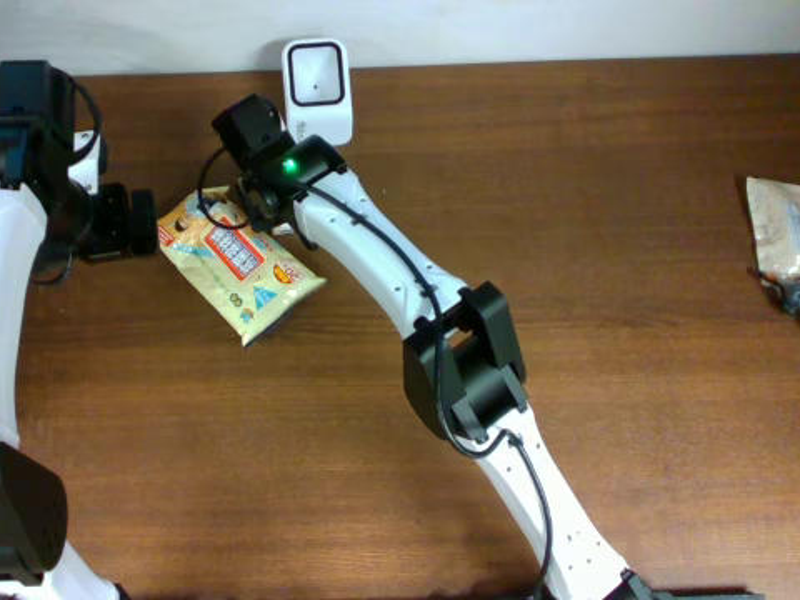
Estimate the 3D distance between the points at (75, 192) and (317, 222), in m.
0.208
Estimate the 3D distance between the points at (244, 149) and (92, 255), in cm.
19.1
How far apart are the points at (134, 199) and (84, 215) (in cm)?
8.6
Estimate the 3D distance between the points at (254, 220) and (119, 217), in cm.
22.0
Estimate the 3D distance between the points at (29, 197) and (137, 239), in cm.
20.2
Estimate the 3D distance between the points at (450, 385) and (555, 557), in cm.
19.4
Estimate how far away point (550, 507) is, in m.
0.662
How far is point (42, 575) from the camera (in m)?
0.506
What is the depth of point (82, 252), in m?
0.691
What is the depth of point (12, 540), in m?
0.455
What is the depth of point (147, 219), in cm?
71.6
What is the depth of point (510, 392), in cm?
64.8
